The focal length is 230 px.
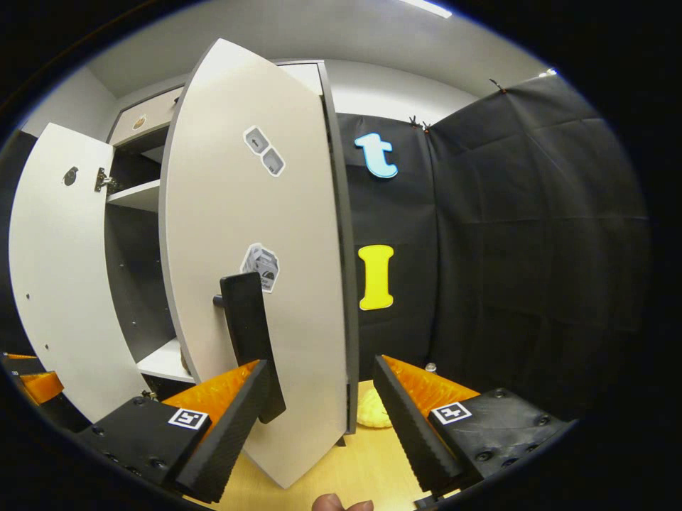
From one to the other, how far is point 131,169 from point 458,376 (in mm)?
1559

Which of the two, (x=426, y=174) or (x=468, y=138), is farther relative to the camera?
(x=426, y=174)

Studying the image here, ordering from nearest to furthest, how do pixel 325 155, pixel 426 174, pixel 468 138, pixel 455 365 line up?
pixel 325 155 → pixel 468 138 → pixel 455 365 → pixel 426 174

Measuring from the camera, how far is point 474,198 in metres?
0.86

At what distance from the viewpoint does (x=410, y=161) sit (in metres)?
1.07

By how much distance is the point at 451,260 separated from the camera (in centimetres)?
101.9

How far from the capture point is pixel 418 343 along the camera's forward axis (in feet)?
3.59

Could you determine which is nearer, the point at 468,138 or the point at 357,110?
the point at 468,138

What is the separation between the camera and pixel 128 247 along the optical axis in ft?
1.21

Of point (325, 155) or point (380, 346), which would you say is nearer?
point (325, 155)

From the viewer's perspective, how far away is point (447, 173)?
99.9cm

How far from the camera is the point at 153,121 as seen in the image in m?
0.27

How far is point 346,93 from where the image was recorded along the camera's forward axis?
3.379ft

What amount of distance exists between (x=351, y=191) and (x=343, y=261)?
0.73 metres

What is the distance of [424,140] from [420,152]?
130mm

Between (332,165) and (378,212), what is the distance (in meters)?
0.71

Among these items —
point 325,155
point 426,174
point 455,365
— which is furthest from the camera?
point 426,174

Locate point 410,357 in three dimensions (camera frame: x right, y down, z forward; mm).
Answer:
(392, 619, 1088)

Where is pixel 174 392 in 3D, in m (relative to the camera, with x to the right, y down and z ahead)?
(-0.466, 0.453, 0.408)

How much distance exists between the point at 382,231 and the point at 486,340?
2.431 feet

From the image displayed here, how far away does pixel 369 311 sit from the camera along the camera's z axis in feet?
3.35

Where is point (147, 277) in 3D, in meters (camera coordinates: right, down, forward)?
(-0.516, 0.066, 0.447)

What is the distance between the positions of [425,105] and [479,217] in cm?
99.9
